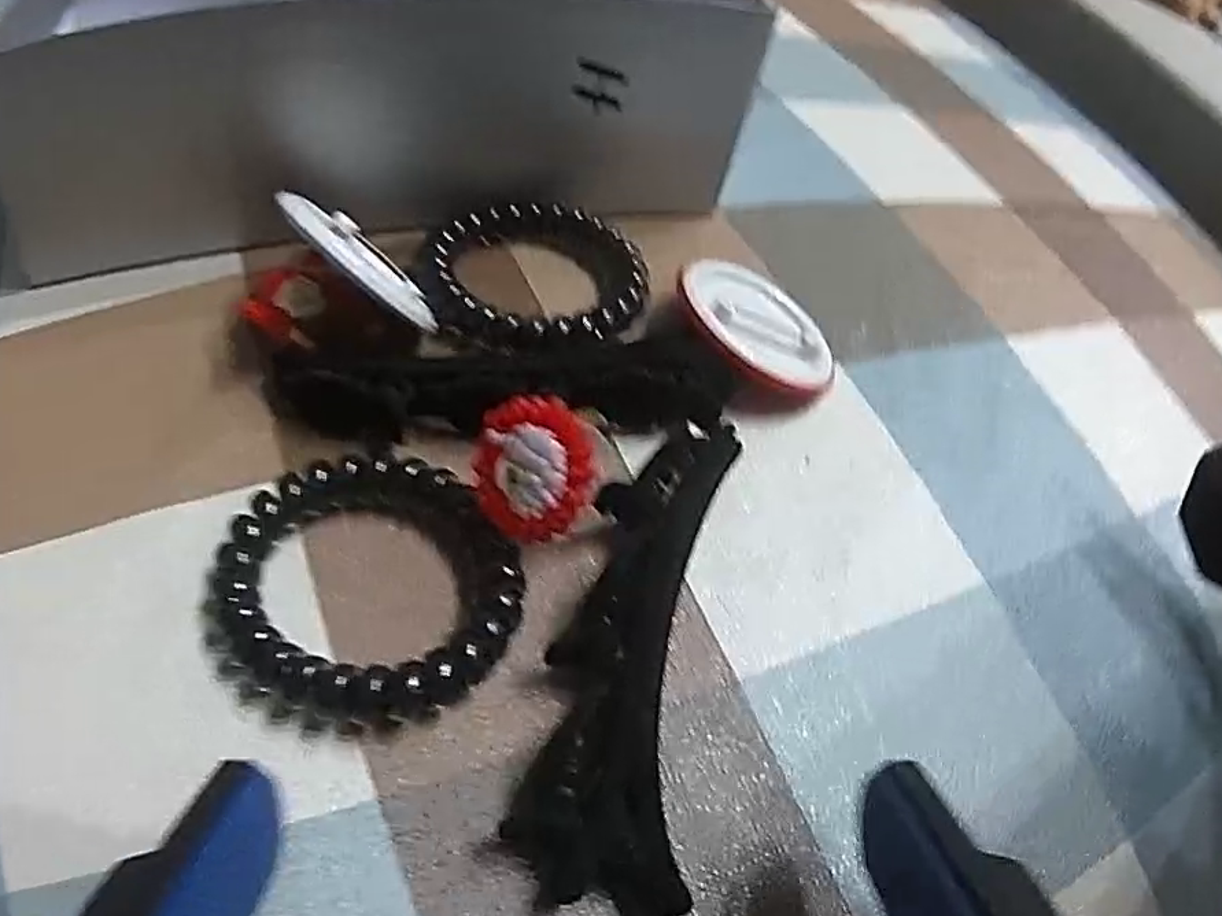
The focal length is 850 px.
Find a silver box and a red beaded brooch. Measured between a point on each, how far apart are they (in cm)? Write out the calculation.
Silver box: pixel (362, 70), depth: about 15.3 cm
Red beaded brooch: pixel (534, 471), depth: about 13.4 cm
Difference in the image plane: about 9.6 cm
Depth difference = 15.3 - 13.4 = 1.9 cm
Straight-line distance = sqrt(difference in the image plane^2 + depth difference^2) = sqrt(9.6^2 + 1.9^2) = 9.8 cm
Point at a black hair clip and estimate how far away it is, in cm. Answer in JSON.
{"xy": [623, 701], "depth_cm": 12.7}
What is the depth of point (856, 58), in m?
0.309
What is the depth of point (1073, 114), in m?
0.343
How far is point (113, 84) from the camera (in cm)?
13.4
